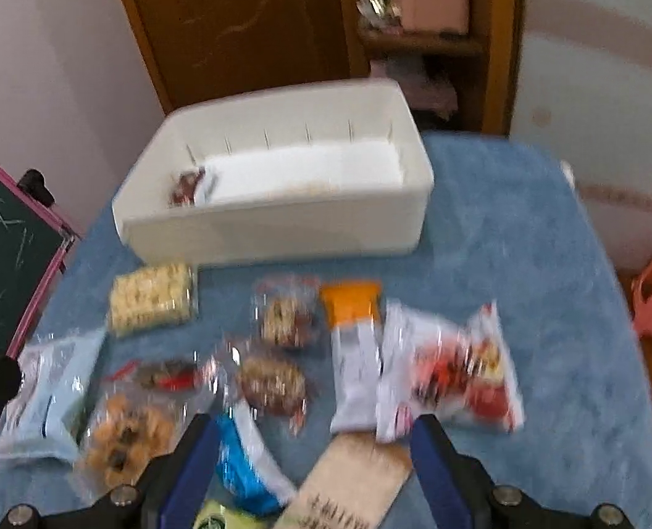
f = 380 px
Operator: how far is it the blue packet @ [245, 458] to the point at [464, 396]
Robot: approximately 156 mm
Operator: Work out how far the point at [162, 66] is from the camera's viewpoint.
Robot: approximately 1394 mm
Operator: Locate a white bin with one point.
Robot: [288, 232]
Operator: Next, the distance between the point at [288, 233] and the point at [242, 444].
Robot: approximately 188 mm
